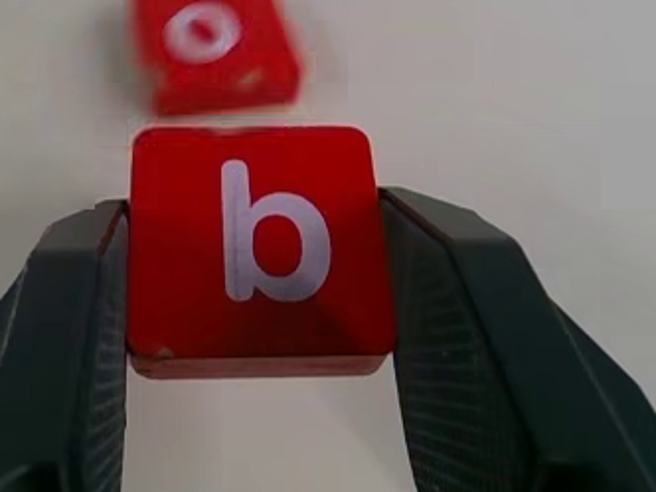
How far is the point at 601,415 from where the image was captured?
0.066 meters

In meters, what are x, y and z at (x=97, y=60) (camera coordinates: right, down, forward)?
(-0.048, -0.039, 0.155)

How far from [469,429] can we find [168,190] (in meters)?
0.047

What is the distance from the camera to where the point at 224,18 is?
0.157m

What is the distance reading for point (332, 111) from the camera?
0.158 metres

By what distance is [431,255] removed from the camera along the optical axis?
0.277 ft

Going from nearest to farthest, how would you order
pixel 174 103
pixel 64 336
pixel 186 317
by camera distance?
1. pixel 64 336
2. pixel 186 317
3. pixel 174 103

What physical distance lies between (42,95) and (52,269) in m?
0.086

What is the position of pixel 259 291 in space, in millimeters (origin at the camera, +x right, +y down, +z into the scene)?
(-8, 5, 95)

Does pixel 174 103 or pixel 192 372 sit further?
pixel 174 103

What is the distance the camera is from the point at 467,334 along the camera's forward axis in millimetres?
72

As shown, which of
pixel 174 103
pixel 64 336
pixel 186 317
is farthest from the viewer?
pixel 174 103

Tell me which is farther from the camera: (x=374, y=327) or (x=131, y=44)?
(x=131, y=44)

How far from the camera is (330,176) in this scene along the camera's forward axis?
10.2cm

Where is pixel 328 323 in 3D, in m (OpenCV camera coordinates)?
(0.000, 0.009, 0.095)

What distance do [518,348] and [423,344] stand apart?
18mm

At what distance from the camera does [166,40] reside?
15.1cm

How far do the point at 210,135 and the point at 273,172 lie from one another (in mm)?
10

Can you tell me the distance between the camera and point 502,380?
67 mm

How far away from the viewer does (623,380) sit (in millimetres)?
70

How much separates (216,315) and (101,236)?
0.058 feet

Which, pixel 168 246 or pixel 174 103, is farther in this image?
pixel 174 103

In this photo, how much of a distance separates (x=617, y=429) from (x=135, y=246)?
5.6 centimetres
